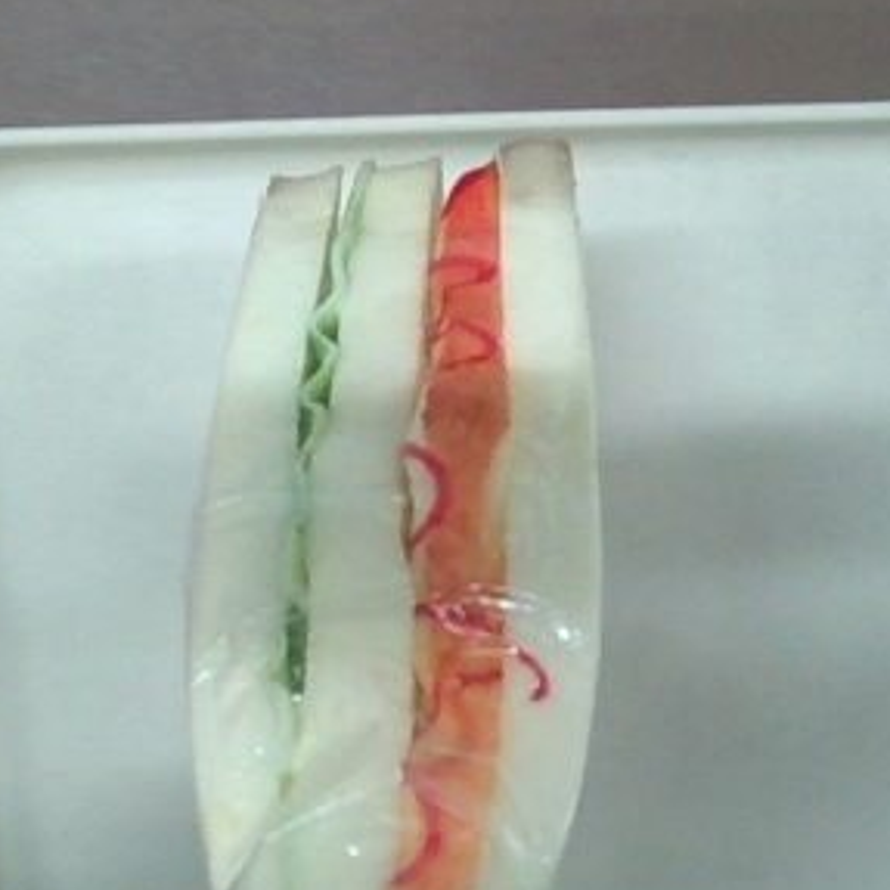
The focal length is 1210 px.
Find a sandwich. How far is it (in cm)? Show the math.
Location: (398, 631)
Opposite edges: (190, 708), (593, 708)
Span in the image = 593 - 190 = 403 px
Real span ≈ 4.6 cm
Distance from the camera = focal length · real span / span in the image = 1210 · 4.6 / 403 = 13.8 cm
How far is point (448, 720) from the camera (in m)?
0.132
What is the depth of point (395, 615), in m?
0.136
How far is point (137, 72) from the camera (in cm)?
24.2
